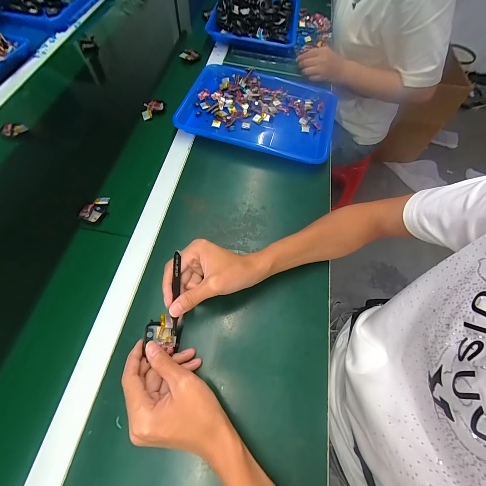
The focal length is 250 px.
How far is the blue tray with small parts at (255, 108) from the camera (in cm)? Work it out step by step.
Opposite edges: (188, 93), (333, 131)
Actual size ≈ 35.0 cm
Size in pixels = sqrt((333 - 188)^2 + (131 - 93)^2) = 150 px
Distance = focal length * actual size / size in pixels = 250 * 35.0 / 150 = 58.3 cm
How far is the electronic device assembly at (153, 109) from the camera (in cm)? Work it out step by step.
Opposite edges: (142, 111), (164, 110)
Actual size ≈ 5.0 cm
Size in pixels = sqrt((164 - 142)^2 + (111 - 110)^2) = 22 px
Distance = focal length * actual size / size in pixels = 250 * 5.0 / 22 = 56.8 cm
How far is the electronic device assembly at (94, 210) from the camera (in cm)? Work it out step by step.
Opposite edges: (79, 218), (110, 198)
Actual size ≈ 6.6 cm
Size in pixels = sqrt((110 - 79)^2 + (218 - 198)^2) = 37 px
Distance = focal length * actual size / size in pixels = 250 * 6.6 / 37 = 44.6 cm
